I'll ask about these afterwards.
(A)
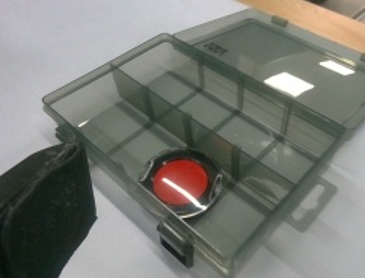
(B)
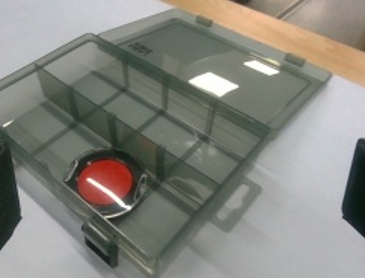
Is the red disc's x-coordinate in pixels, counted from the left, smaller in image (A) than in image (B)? no
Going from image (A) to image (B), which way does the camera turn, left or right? right
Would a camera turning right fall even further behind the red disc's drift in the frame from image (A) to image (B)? yes
